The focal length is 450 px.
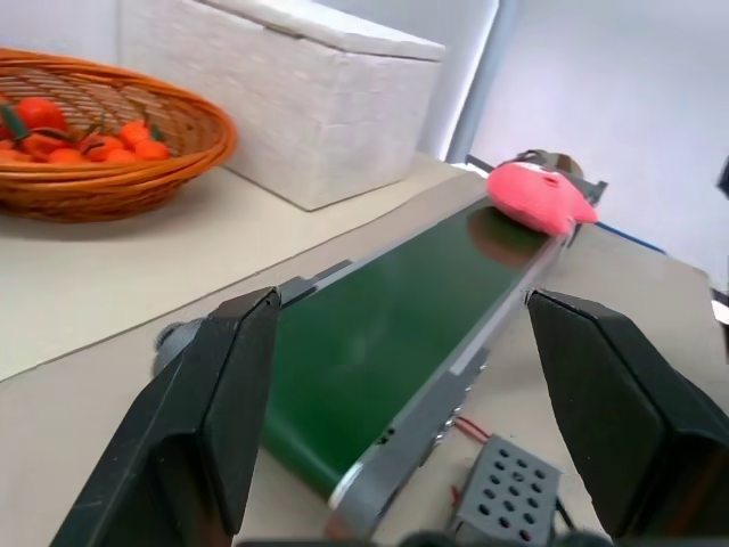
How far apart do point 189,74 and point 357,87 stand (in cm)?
17.7

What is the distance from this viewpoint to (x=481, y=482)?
0.680 feet

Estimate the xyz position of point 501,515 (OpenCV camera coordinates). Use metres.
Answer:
(0.060, 0.105, 0.194)

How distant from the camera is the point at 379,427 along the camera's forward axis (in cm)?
17.5

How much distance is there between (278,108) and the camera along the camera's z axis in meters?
0.43

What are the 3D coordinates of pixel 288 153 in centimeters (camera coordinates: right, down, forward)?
(-7.5, -12.1, 44.5)

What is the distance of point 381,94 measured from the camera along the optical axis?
1.574 ft

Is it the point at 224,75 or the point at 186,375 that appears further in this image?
the point at 224,75

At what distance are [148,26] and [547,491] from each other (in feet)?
1.78

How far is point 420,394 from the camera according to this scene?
19.5 cm

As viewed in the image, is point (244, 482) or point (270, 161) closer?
point (244, 482)

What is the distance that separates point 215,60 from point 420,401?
1.326 ft

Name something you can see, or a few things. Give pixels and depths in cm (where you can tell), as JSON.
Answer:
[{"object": "toy", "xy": [535, 194], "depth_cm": 39.8}, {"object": "belt", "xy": [387, 331]}]

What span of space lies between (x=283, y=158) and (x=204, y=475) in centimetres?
41.8

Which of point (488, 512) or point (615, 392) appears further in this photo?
point (488, 512)

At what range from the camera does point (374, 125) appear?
0.50 metres

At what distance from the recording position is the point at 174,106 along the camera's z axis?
18.11 inches

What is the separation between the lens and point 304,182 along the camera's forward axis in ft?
1.49
